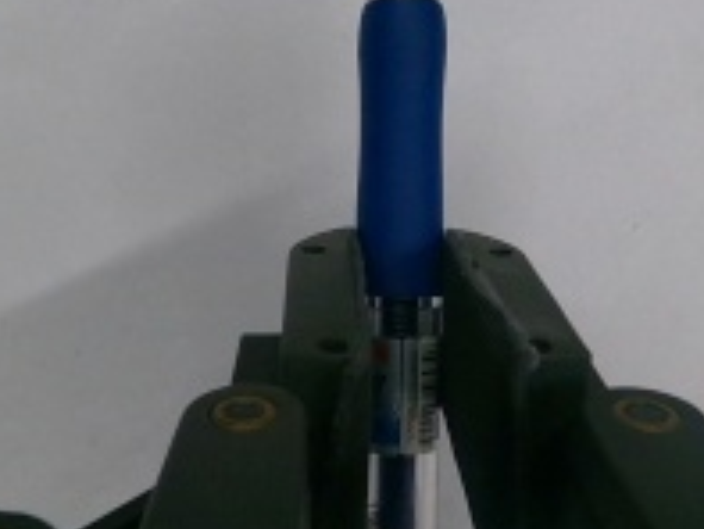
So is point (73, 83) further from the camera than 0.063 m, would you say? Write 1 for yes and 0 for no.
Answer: 1
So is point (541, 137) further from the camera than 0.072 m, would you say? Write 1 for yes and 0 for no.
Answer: 1
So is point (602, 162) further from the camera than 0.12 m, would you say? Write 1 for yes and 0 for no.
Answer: 1
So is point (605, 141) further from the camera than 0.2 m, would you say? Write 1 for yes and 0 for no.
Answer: 0
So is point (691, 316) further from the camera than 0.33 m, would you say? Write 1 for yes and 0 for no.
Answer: 0
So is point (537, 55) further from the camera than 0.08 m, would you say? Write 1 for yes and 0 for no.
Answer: 1
